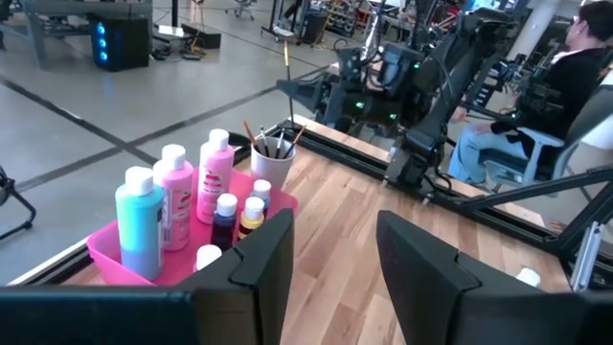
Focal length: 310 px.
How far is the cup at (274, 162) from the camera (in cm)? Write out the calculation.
True span ≈ 7.4 cm
Endpoints: (251, 152), (289, 168)
Span in pixels = √((289 - 251)² + (168 - 152)²) = 41 px
Distance from the camera = focal length × true span / span in pixels = 310 × 7.4 / 41 = 56.0 cm
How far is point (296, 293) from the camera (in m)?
0.455
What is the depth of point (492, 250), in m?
0.657
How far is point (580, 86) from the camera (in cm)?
138.1
